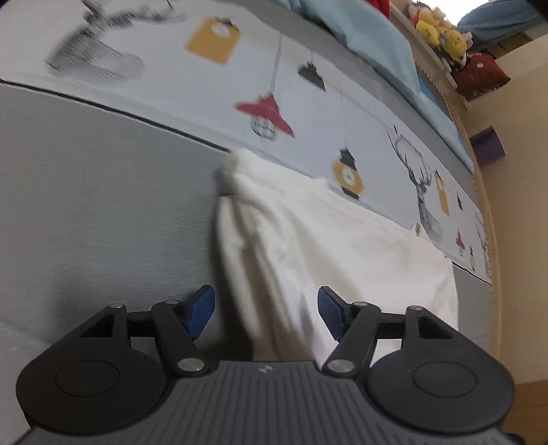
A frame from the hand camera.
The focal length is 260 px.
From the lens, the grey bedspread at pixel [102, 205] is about 6 inches away.
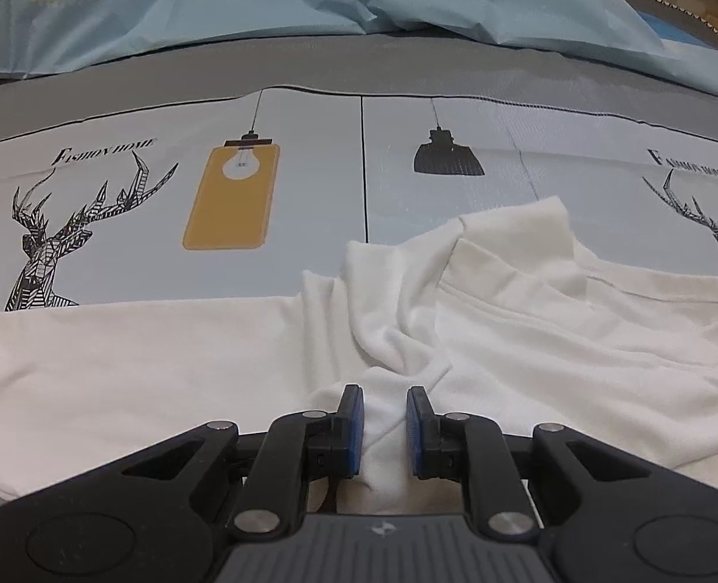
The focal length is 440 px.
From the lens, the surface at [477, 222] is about 9 inches away.
